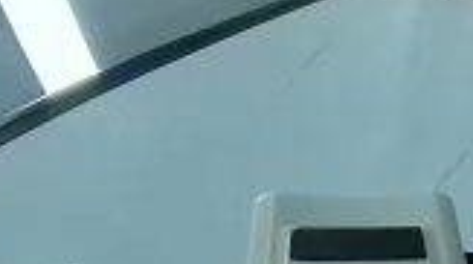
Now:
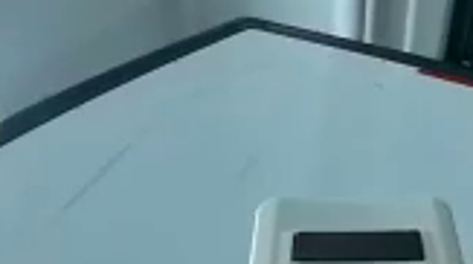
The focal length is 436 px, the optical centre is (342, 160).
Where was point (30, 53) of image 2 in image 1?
[130, 15]
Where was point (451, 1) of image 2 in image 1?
out of view
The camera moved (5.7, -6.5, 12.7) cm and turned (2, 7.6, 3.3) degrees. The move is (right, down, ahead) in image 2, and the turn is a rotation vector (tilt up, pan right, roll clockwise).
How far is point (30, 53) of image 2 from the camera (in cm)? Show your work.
In image 1: (130, 15)
Lens distortion: too large to triangulate
Depth by eye ≈ 164.7 cm
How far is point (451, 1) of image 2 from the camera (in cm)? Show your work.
In image 1: out of view, so can't triangulate
Depth by eye ≈ 203.1 cm
